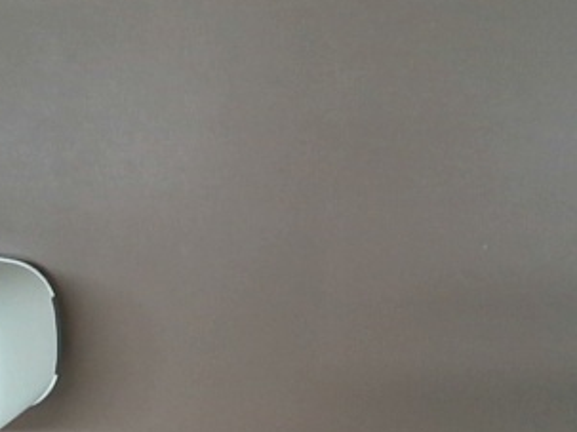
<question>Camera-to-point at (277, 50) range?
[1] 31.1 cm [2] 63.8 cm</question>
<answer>2</answer>
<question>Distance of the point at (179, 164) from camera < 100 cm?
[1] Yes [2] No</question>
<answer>1</answer>
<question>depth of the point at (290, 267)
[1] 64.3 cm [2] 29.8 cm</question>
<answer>1</answer>
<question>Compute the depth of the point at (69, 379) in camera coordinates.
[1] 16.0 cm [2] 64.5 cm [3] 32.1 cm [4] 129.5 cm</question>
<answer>2</answer>
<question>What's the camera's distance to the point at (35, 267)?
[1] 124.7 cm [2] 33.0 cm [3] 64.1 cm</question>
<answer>3</answer>
